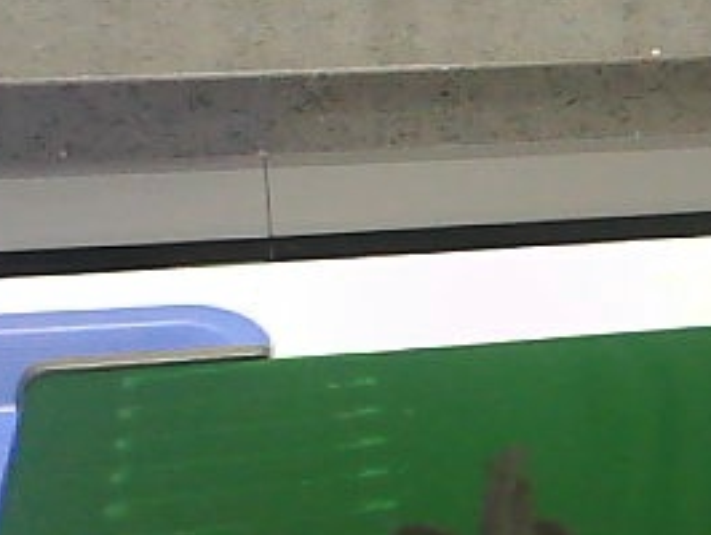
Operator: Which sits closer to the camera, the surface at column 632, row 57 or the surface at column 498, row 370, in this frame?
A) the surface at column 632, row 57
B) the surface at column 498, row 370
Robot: B
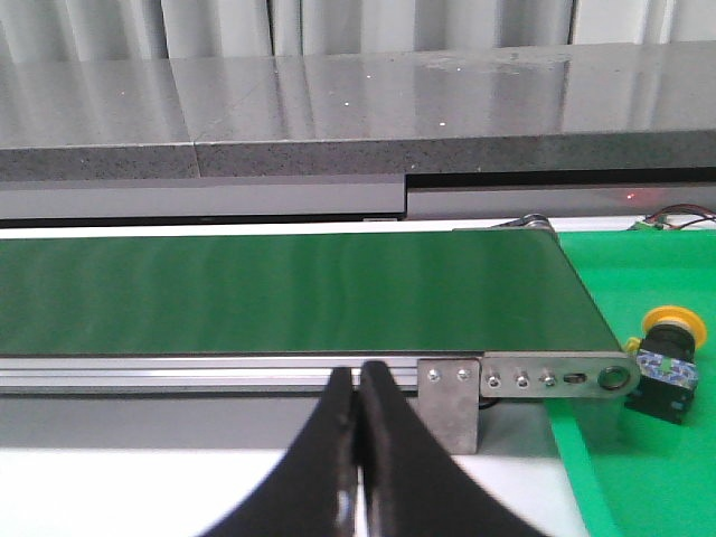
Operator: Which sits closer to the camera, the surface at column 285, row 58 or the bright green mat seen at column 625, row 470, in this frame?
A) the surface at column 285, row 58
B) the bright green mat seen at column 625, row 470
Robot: B
